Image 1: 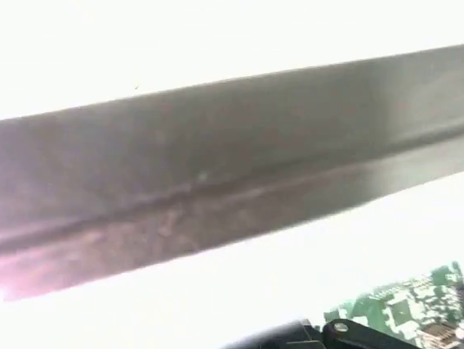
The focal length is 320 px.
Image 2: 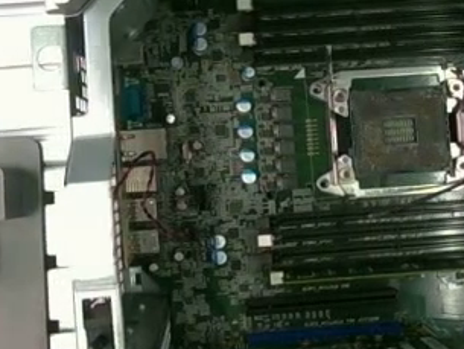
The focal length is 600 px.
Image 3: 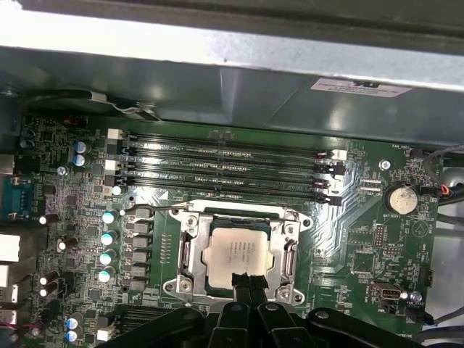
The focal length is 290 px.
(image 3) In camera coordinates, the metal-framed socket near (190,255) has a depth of twenty centimetres.
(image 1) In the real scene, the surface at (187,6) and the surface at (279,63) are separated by seven centimetres, point to point.
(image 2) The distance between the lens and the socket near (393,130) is thirty-six centimetres.
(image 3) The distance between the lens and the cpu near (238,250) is twenty centimetres.
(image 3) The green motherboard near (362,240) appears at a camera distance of twenty-one centimetres.
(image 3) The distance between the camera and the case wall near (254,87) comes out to eleven centimetres.
